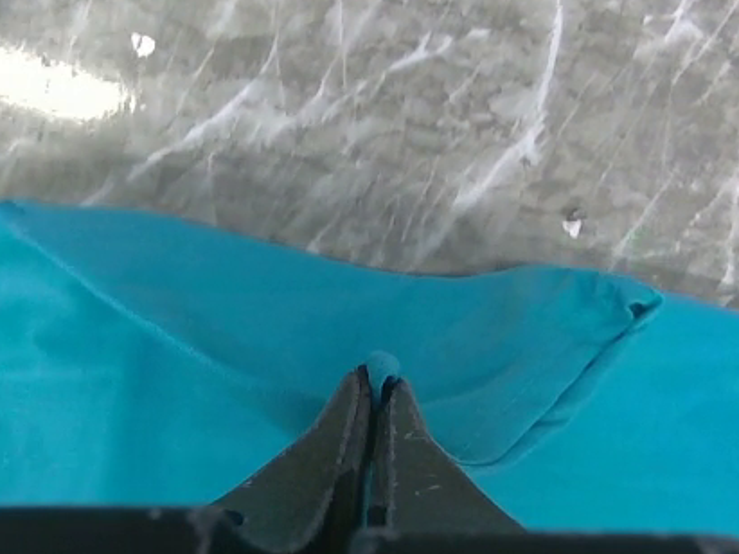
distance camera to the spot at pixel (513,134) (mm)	277
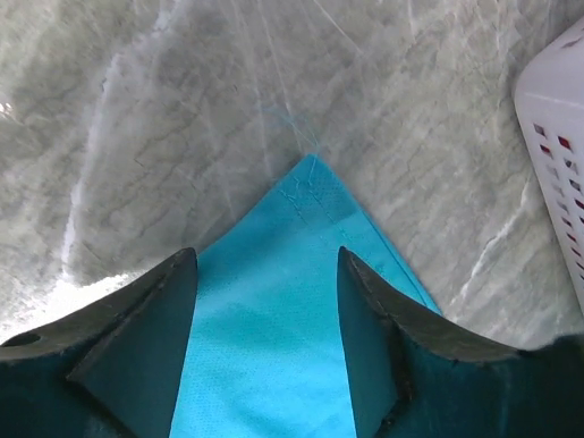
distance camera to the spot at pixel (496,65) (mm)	182
